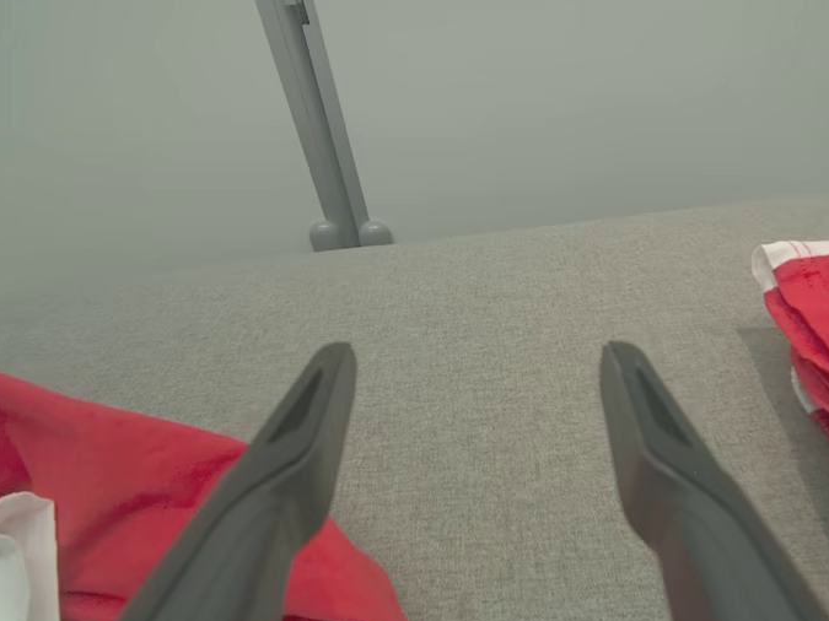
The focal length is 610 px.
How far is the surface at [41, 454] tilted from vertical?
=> 38°.
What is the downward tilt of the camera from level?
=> 32°.
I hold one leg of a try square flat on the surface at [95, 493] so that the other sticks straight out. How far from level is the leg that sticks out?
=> 50°.
